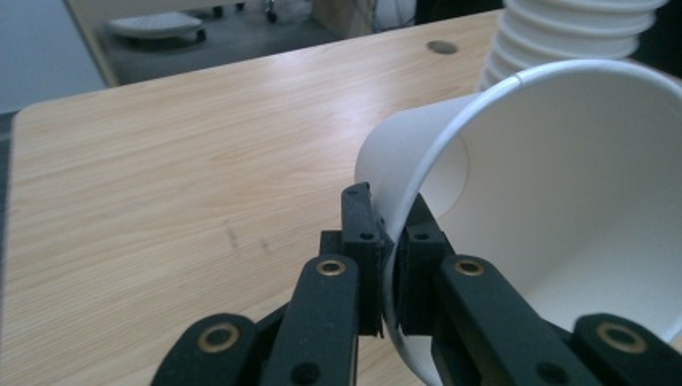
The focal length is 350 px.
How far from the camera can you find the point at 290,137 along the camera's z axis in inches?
14.50

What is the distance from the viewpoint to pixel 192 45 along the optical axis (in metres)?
1.810

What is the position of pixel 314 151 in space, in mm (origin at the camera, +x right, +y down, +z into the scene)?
(-27, -42, 354)

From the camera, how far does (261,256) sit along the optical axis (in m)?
0.266

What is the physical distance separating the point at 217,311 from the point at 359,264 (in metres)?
0.189

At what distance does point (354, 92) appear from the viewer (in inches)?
17.24

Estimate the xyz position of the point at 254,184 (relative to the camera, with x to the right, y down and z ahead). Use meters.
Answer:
(-0.079, -0.008, 0.318)

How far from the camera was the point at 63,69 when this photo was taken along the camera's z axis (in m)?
1.242

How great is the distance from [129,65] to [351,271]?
1.968 metres

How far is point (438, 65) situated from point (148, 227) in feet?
1.399

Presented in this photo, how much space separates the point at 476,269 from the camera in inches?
2.87

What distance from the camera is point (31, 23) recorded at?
3.673 ft

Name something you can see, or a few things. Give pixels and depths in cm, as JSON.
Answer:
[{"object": "small dark round cap", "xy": [441, 47], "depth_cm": 54.3}]

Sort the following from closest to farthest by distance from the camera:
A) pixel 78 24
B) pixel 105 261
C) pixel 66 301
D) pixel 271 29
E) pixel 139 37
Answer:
1. pixel 66 301
2. pixel 105 261
3. pixel 78 24
4. pixel 139 37
5. pixel 271 29

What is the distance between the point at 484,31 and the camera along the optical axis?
23.58 inches

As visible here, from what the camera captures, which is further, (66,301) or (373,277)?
(66,301)

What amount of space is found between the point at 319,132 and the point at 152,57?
5.659 ft

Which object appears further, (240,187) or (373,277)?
(240,187)
